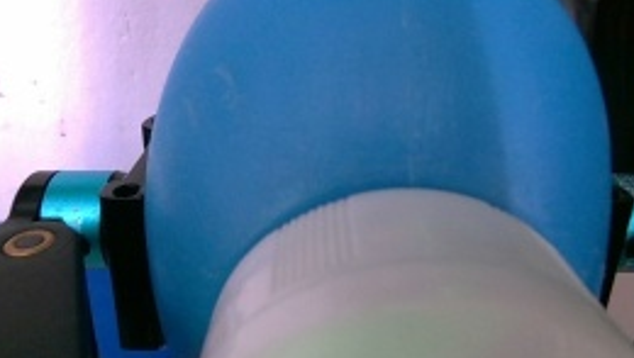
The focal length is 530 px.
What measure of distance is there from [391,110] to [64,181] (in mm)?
66

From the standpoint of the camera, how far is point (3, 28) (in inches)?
10.29

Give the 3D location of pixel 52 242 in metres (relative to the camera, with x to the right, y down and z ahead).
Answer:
(-0.044, 0.010, 0.086)

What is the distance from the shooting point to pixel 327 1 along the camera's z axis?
0.269 ft

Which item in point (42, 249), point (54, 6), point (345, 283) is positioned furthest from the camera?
point (54, 6)

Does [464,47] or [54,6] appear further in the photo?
[54,6]

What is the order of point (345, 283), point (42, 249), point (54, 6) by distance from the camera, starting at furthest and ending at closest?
1. point (54, 6)
2. point (42, 249)
3. point (345, 283)

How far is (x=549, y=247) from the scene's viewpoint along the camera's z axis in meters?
0.073

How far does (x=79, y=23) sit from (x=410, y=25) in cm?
23.4

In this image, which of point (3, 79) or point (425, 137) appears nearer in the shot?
point (425, 137)

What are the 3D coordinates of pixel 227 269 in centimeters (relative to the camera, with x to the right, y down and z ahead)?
(-1.4, 1.4, 8.3)

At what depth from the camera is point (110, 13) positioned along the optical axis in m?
0.261

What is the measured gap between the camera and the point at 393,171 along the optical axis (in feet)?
0.260

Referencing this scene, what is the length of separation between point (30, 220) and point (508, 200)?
0.082 metres

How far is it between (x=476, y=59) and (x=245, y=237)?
45mm

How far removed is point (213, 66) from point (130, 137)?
8.70 inches

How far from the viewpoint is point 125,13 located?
261mm

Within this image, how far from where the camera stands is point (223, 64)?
8.5cm

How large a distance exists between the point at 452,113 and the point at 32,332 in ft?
0.214

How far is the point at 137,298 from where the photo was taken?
10.3cm

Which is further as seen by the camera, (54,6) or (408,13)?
(54,6)

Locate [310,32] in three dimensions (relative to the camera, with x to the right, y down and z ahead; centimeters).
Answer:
(-0.1, -2.3, 8.1)

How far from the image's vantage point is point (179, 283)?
8.9 centimetres
